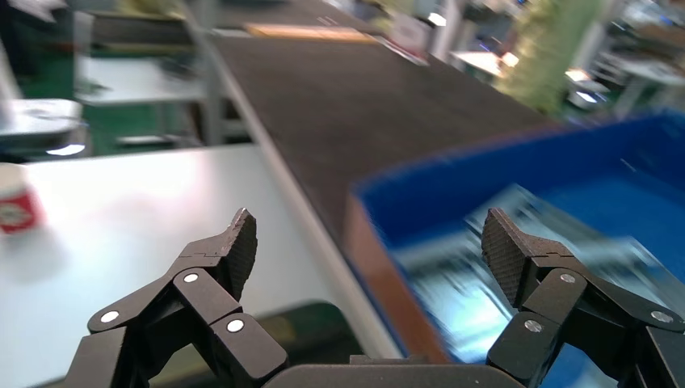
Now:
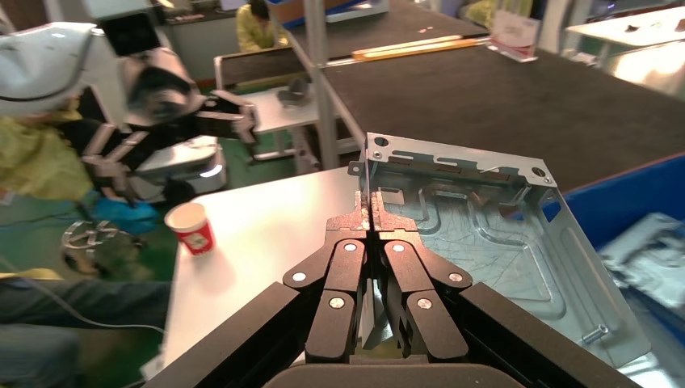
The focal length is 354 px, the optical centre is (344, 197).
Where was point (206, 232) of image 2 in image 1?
[27, 204]
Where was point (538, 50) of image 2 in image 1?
[429, 56]
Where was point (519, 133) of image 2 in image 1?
[407, 120]
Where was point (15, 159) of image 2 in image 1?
out of view
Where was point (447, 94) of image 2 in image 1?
[342, 78]
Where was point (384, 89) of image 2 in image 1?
[278, 65]
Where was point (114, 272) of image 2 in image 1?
out of view
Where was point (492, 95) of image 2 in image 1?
[384, 85]
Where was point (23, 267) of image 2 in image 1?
out of view
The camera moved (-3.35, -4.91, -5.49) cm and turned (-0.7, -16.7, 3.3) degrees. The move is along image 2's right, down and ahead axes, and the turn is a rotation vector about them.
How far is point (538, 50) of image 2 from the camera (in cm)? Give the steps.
Match in image 1: (429, 56)
Lens distortion: small
Corrected for the turn = (429, 56) rotated by (0.7, 16.7, -3.3) degrees = (541, 25)
Disparity in y = 25 − 50 = -25 px
Pixels from centre = 25 − 197 = -172 px
Depth = (focal length × move down − pixels from centre × move ahead) ÷ disparity = (354 × (-4.91) − (-172) × (-5.49)) ÷ (-25) = (-1738.14 − 944.28) ÷ (-25) = -2682.42 ÷ (-25) = 107.3 cm
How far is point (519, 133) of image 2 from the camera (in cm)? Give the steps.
Match in image 1: (407, 120)
Lens distortion: small
Corrected for the turn = (407, 120) rotated by (0.7, 16.7, -3.3) degrees = (518, 100)
Disparity in y = 100 − 133 = -33 px
Pixels from centre = 100 − 197 = -97 px
Depth = (focal length × move down − pixels from centre × move ahead) ÷ disparity = (354 × (-4.91) − (-97) × (-5.49)) ÷ (-33) = (-1738.14 − 532.53) ÷ (-33) = -2270.67 ÷ (-33) = 68.8 cm
